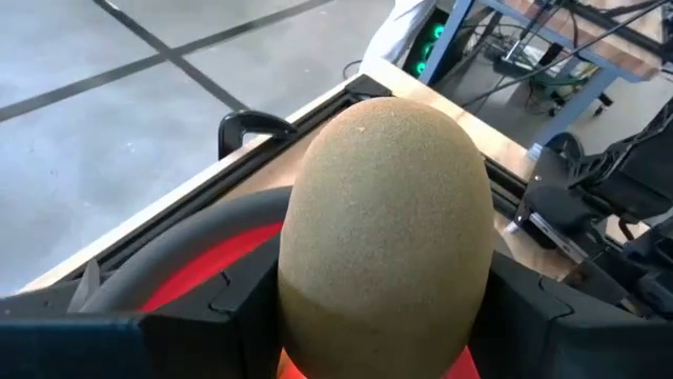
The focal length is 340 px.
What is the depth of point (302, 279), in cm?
7.3
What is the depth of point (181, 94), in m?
1.638
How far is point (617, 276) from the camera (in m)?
0.227
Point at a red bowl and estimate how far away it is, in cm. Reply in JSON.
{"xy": [201, 267], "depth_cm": 14.5}
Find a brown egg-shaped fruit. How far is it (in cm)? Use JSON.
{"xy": [384, 212], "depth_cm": 6.9}
